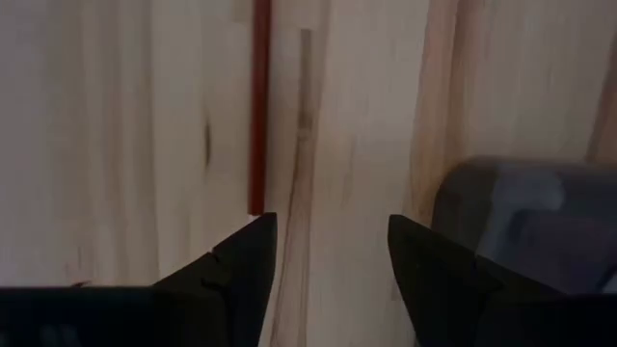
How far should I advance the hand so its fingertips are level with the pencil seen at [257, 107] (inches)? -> 1.5
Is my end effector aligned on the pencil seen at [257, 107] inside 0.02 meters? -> no
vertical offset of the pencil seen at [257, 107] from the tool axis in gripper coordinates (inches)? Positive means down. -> -1.5
